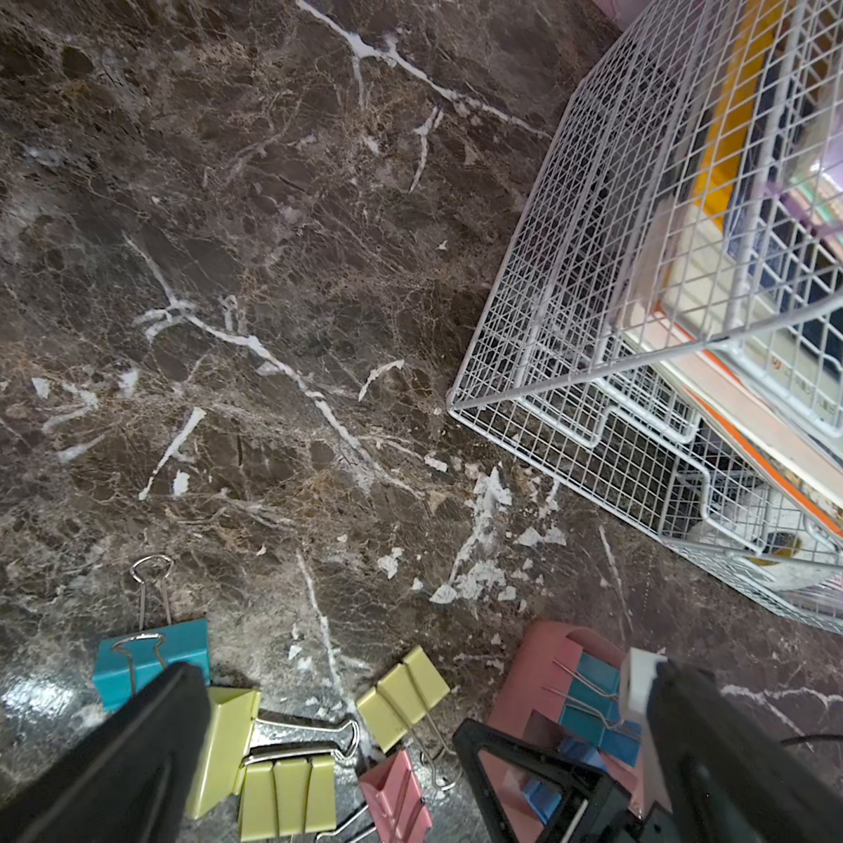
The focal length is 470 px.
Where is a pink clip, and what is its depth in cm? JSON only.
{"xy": [393, 794], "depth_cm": 28.1}
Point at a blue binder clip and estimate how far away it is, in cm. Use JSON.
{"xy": [131, 665], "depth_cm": 22.1}
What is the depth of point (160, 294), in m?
0.271
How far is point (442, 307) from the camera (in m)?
0.342
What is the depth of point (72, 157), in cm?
26.1
